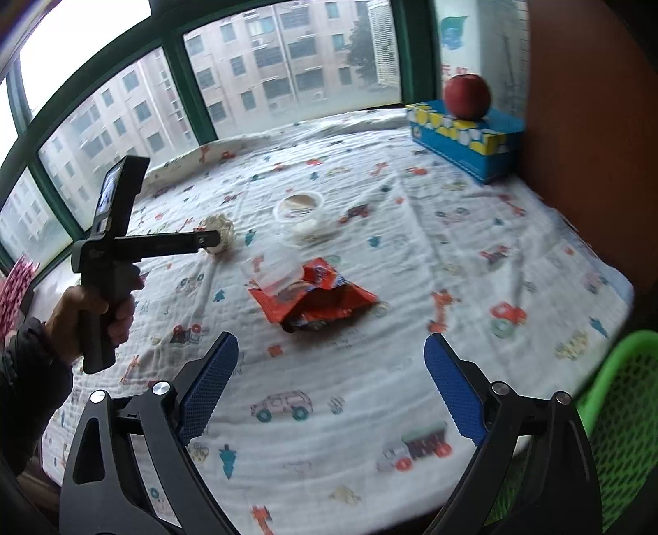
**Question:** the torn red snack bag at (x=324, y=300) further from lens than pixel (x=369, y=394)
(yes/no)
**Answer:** yes

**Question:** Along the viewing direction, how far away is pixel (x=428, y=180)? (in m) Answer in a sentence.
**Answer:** The distance between the lens and pixel (x=428, y=180) is 0.364 m.

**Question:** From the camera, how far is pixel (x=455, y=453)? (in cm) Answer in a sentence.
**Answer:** In this image, the depth of pixel (x=455, y=453) is roughly 12.9 cm.

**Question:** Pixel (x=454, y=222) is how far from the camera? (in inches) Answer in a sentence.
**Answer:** The z-distance from the camera to pixel (x=454, y=222) is 11.5 in.

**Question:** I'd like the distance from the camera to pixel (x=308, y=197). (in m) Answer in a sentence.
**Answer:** The distance from the camera to pixel (x=308, y=197) is 0.336 m.

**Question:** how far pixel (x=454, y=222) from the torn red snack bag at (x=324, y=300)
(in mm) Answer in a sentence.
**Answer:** Pixel (x=454, y=222) and the torn red snack bag at (x=324, y=300) sit about 196 mm from each other.

